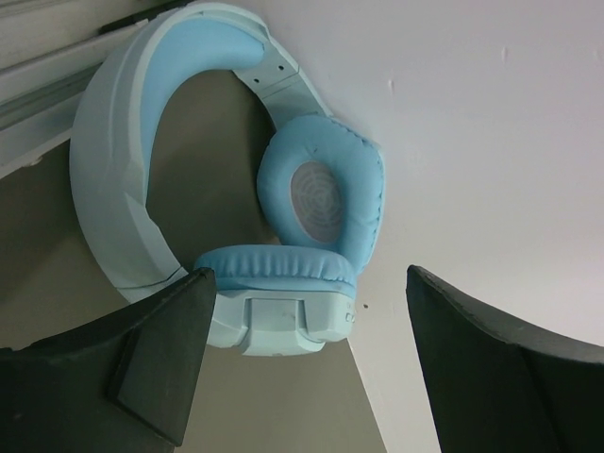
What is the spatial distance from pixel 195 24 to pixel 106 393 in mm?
171

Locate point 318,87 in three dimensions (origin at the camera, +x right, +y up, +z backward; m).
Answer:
(0.009, 0.103, -0.270)

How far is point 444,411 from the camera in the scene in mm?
105

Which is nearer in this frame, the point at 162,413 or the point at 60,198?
the point at 162,413

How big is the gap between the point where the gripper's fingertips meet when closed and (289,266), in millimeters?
31

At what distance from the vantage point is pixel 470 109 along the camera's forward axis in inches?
9.54

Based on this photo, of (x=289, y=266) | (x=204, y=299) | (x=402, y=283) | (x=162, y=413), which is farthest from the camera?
(x=402, y=283)

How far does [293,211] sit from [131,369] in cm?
19.9

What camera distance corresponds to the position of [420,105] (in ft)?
0.826

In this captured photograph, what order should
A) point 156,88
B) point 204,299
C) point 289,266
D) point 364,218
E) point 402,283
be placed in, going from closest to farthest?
point 204,299 → point 156,88 → point 289,266 → point 364,218 → point 402,283

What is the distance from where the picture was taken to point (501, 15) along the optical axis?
205 mm

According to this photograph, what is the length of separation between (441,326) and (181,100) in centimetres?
18.2

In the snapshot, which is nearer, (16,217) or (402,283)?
(16,217)

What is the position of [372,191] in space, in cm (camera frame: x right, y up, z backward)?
(4.2, 2.3, -23.5)

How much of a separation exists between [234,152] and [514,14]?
185mm

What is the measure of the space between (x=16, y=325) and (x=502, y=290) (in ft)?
1.130

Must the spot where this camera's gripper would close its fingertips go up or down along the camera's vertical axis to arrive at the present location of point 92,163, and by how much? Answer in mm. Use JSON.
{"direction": "up", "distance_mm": 43}

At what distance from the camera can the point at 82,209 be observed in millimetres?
146

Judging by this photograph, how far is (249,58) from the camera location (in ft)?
0.741

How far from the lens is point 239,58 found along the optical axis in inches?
8.58

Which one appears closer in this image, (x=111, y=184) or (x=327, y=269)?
(x=111, y=184)

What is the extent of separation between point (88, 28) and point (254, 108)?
111 mm

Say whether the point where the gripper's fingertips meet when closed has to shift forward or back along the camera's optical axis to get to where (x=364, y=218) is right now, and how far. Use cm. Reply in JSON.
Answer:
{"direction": "forward", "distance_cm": 8.9}

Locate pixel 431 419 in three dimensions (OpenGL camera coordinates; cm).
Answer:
(18.0, -27.7, -52.6)

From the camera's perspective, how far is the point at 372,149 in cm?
23.7

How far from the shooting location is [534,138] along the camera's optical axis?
0.239 m

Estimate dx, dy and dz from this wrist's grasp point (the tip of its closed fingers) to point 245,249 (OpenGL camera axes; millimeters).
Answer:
(-31, 8, -31)
